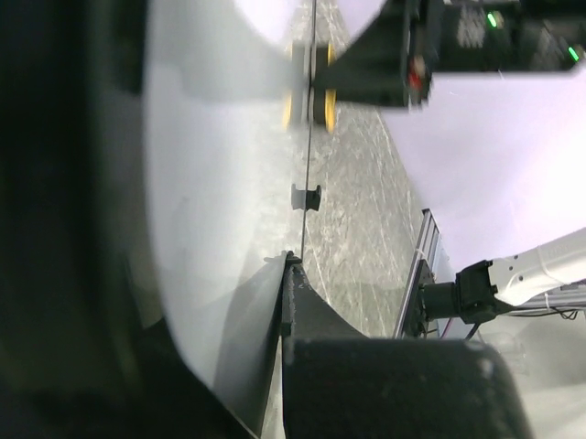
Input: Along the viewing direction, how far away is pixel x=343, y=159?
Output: Roughly 0.543 metres.
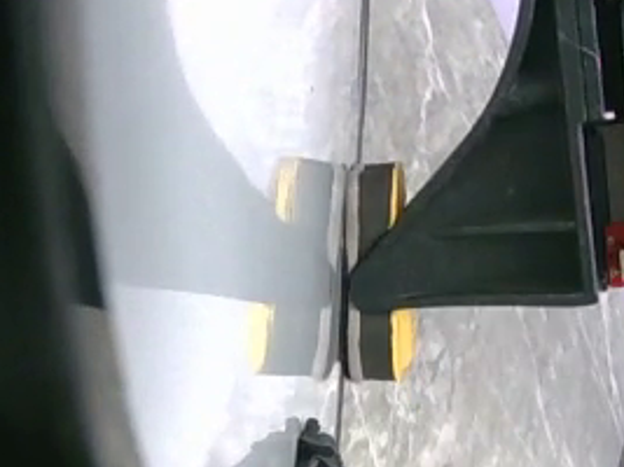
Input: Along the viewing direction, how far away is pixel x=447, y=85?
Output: Roughly 0.636 metres.
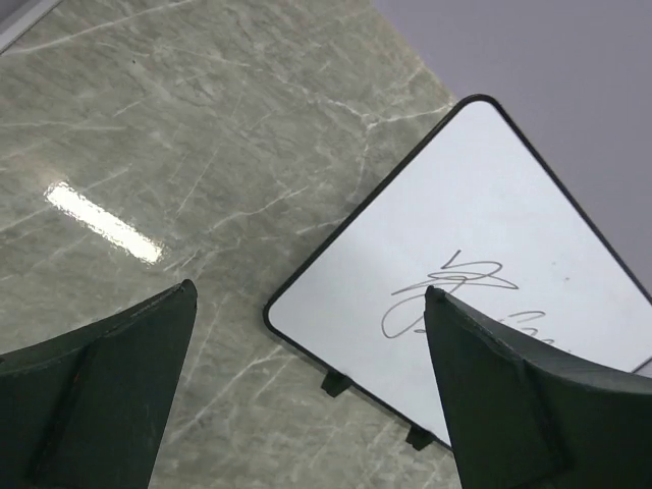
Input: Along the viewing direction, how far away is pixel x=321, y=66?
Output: Roughly 0.496 metres.
